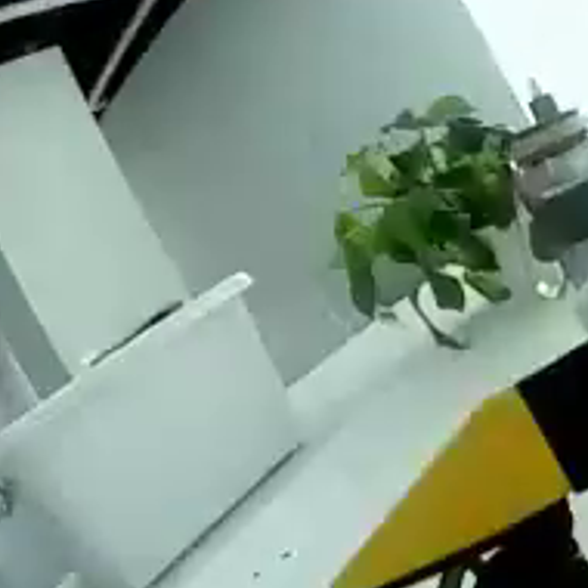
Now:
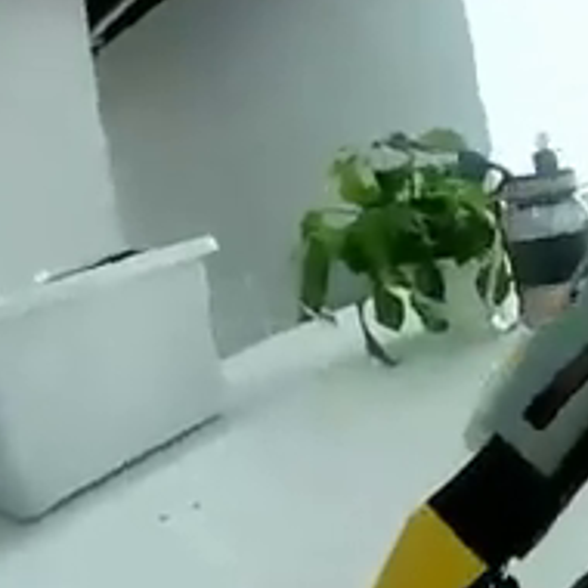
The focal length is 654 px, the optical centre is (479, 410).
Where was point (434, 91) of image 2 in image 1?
[431, 60]
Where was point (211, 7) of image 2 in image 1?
[198, 38]
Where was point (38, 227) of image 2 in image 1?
[93, 295]
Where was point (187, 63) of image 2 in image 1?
[192, 96]
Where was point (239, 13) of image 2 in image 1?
[226, 36]
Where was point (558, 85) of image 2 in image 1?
[556, 17]
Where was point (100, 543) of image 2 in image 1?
out of view
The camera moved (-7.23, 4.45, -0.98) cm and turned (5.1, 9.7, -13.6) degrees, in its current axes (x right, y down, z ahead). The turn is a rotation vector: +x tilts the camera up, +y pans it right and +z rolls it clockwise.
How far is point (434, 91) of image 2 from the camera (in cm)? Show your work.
Same point in image 1: (431, 60)
Lens distortion: too large to triangulate
Depth by eye ≈ 245.1 cm
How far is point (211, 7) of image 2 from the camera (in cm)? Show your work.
Same point in image 1: (198, 38)
Lens distortion: too large to triangulate
Depth by eye ≈ 281.1 cm
